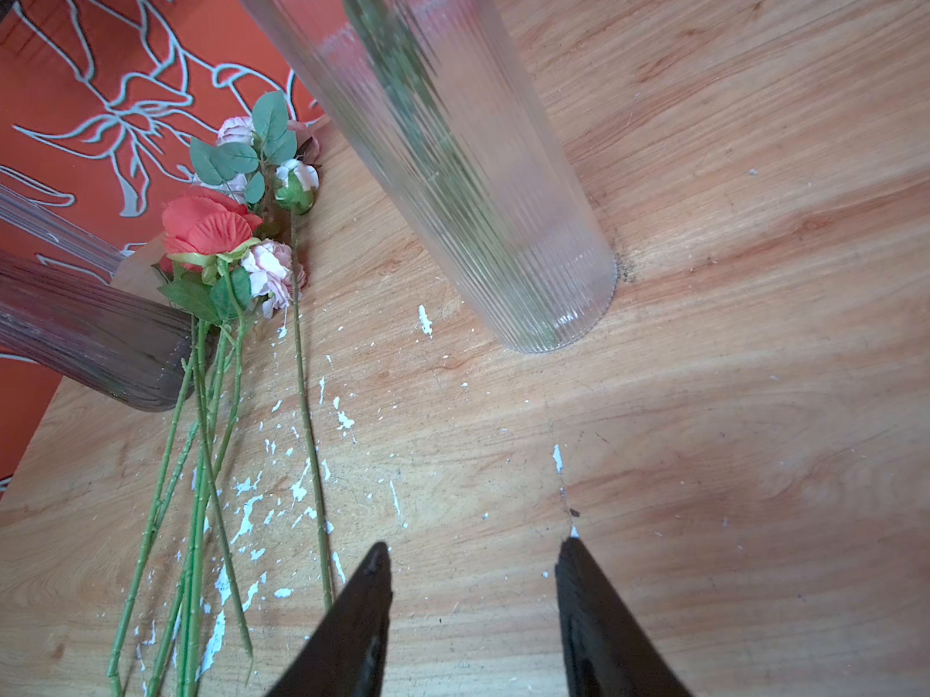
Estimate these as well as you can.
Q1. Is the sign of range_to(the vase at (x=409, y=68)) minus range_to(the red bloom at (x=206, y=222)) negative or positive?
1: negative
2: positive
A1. 1

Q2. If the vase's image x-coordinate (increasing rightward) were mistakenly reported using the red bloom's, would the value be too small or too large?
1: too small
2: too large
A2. 1

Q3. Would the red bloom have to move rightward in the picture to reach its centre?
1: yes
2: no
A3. 1

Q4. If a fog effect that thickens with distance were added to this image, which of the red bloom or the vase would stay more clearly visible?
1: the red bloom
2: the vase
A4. 2

